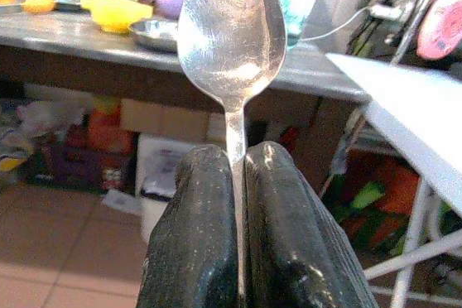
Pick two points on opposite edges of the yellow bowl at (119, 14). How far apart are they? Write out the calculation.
Physical size ~ 12.0 cm
Opposite edges: (91, 13), (150, 17)
Size in the image = sqrt((150 - 91)**2 + (17 - 13)**2) = 59 px
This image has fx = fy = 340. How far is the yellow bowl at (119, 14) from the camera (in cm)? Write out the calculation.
Distance = focal length * physical size / size in the image = 340 * 12.0 / 59 = 69.2 cm
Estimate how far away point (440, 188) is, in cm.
41.7
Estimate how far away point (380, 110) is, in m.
0.575
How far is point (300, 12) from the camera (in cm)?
78.1
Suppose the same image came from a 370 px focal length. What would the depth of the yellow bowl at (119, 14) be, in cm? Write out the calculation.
Distance = focal length * physical size / size in the image = 370 * 12.0 / 59 = 75.3 cm
